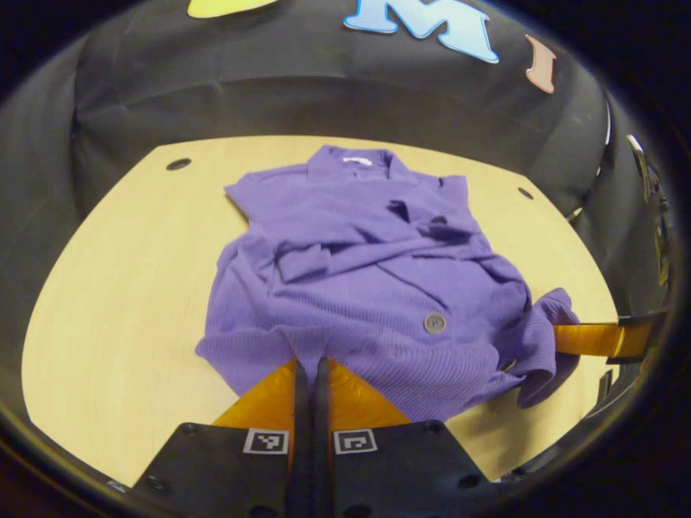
The spot at pixel (150, 246) or the spot at pixel (288, 80), farther from camera?
the spot at pixel (288, 80)
Is the distance from the camera to the spot at pixel (474, 124) smaller than the distance from the camera to the spot at pixel (382, 266)? (Y/N)
N
Please estimate how far the spot at pixel (381, 302) lies from the spot at pixel (294, 367). Measure in cm.
~12.1 cm
Measure how far the spot at pixel (380, 239) and the spot at pixel (288, 80) are from each other. Measure in cm.
~49.8 cm
